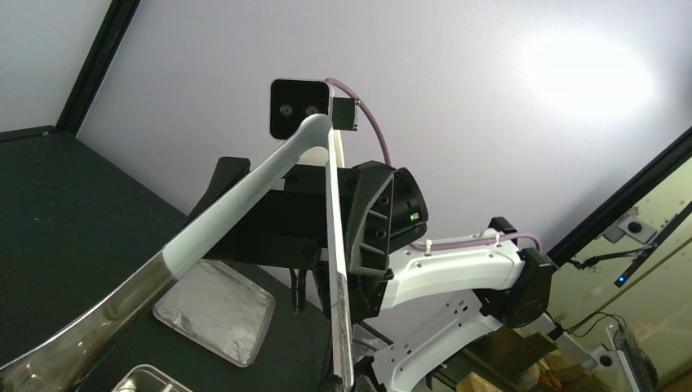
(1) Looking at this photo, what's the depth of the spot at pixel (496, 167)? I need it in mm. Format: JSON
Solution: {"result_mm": 741}
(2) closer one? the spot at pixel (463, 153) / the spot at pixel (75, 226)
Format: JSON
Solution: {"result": "spot at pixel (75, 226)"}
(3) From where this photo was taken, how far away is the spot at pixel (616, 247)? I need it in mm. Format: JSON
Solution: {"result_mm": 759}
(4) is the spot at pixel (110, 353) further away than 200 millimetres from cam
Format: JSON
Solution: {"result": true}
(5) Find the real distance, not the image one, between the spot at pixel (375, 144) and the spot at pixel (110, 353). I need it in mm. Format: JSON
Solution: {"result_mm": 564}
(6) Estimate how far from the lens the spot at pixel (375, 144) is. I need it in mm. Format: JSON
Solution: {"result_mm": 747}
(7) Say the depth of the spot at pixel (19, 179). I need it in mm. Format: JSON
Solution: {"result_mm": 573}
